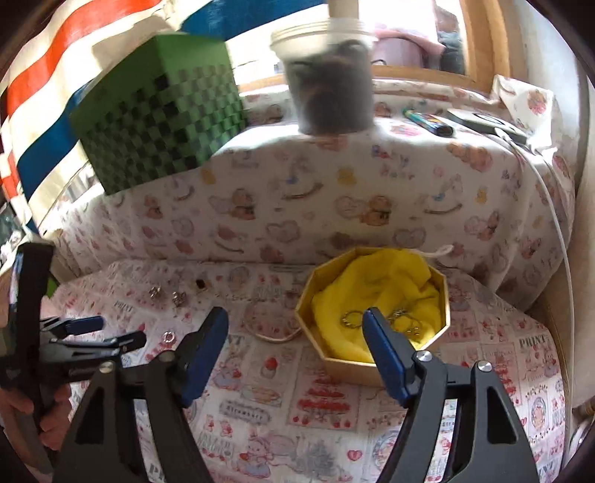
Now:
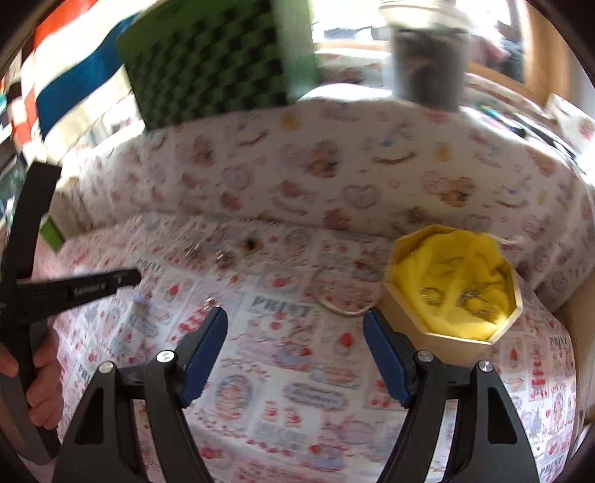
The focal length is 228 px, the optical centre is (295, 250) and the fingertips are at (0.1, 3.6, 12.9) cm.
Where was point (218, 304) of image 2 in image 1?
[174, 337]
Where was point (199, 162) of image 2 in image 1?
[151, 216]
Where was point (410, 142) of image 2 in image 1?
[312, 174]
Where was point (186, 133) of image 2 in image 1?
[136, 194]
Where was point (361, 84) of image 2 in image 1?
[279, 121]
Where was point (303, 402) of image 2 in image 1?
[234, 416]
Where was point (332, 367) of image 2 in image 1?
[258, 387]
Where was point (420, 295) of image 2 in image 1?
[337, 320]
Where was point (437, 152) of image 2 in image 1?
[342, 178]
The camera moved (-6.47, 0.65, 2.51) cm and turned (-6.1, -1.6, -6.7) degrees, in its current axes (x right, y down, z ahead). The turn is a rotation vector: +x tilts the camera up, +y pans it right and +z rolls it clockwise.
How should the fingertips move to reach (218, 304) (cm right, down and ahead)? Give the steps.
In image 1: (174, 337)
Lens distortion: too large to triangulate
Depth ≈ 19.7 cm
Right of the camera ≈ -7.1 cm
Down from the camera ≈ 5.0 cm
From the fingertips = (right, down, depth) - fingertips = (-7.1, 5.0, 19.7) - (0.1, 3.6, 12.9) = (-7.2, 1.4, 6.8) cm
Would closing now pinch that exact spot? no
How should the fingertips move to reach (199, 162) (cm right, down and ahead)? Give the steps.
In image 1: (151, 216)
Lens distortion: too large to triangulate
Depth ≈ 22.8 cm
Right of the camera ≈ -11.0 cm
Down from the camera ≈ -10.1 cm
From the fingertips = (right, down, depth) - fingertips = (-11.0, -10.1, 22.8) - (0.1, 3.6, 12.9) = (-11.1, -13.7, 9.9) cm
Would closing now pinch that exact spot? no
